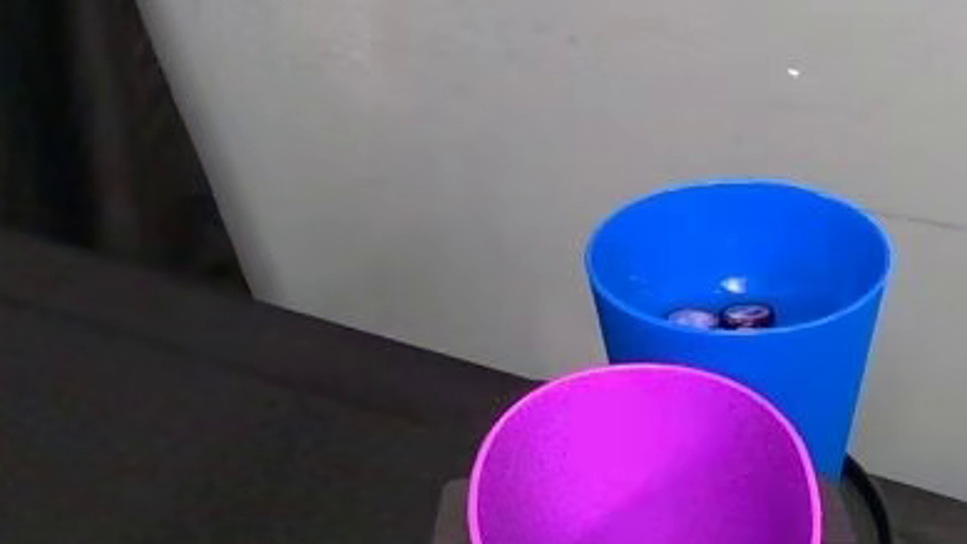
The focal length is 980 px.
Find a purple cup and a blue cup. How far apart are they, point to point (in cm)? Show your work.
Purple cup: pixel (645, 493), depth ≈ 16.5 cm
Blue cup: pixel (714, 244), depth ≈ 24.0 cm
Gap in the image plane ≈ 4.4 cm
Depth gap = 24.0 - 16.5 = 7.5 cm
Total distance = √(gap in the image plane² + depth gap²) = √(4.4² + 7.5²) = 8.7 cm
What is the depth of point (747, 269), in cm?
24.2
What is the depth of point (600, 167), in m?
0.732
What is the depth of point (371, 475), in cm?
40.3
